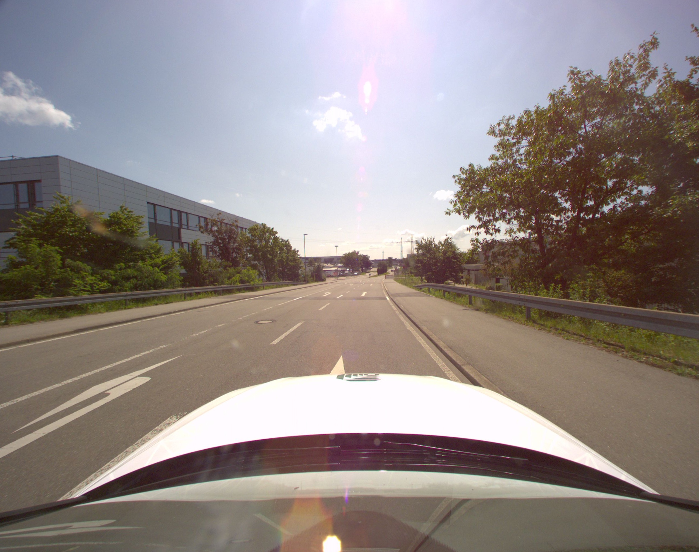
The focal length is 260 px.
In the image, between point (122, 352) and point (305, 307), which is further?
point (305, 307)

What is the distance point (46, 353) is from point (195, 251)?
17.8 meters

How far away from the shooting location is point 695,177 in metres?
5.94

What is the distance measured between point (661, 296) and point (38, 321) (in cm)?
1817

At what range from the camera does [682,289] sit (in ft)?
20.5

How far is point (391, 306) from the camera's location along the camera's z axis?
41.4ft

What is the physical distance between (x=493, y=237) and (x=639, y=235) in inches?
190

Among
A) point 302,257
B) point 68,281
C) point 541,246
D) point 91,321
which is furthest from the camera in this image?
point 302,257

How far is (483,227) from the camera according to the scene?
13081 mm

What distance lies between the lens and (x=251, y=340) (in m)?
6.17

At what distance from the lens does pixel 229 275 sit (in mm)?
23656

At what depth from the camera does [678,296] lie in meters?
6.61

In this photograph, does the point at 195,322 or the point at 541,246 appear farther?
the point at 541,246

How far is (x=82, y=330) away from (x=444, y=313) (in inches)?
437

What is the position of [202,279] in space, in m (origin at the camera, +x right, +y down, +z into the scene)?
(-12.78, 0.46, 22.02)

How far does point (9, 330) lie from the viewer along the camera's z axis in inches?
283

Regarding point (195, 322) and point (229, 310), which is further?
point (229, 310)

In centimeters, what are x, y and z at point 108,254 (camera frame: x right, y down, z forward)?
(-1292, -107, 1375)

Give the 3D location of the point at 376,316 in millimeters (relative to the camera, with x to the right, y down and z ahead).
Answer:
(809, 1524, 9702)

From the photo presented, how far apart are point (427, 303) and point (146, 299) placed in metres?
14.6

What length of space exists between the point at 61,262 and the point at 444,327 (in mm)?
14610

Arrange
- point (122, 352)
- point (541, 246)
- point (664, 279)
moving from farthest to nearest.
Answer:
point (541, 246), point (664, 279), point (122, 352)

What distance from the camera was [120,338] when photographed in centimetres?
660
